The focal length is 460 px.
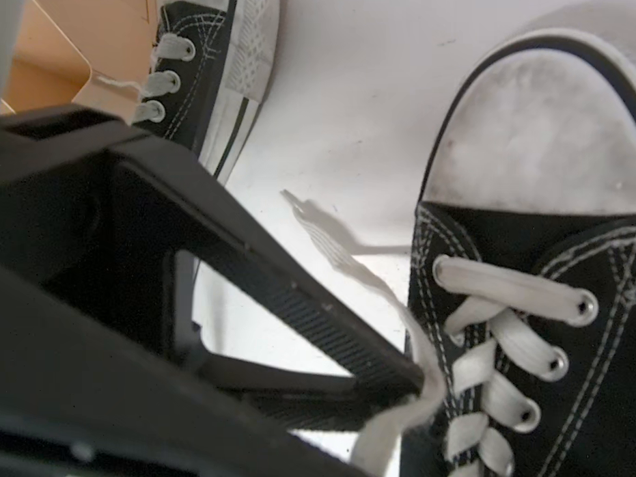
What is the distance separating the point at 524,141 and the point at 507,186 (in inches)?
0.48

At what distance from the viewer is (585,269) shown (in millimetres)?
114

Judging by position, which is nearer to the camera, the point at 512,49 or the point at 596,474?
the point at 596,474

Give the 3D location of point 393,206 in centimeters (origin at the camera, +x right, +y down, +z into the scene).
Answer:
(3.3, -1.2, 19.6)

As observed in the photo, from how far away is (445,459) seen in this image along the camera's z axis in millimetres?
121

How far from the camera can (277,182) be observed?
25.1cm

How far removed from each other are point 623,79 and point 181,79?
0.676ft

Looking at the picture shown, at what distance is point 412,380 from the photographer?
0.109 m

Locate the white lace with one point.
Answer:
(389,437)

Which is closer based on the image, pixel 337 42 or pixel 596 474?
pixel 596 474

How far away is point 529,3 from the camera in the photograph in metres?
0.172

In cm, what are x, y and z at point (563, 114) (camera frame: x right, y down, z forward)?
(6.7, -3.1, 12.2)

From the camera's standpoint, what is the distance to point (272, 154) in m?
0.258

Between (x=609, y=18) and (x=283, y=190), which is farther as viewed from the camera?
(x=283, y=190)

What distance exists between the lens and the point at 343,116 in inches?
8.88

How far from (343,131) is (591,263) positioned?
0.443ft

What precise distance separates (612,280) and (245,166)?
7.97 inches

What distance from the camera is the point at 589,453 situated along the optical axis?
0.111 m
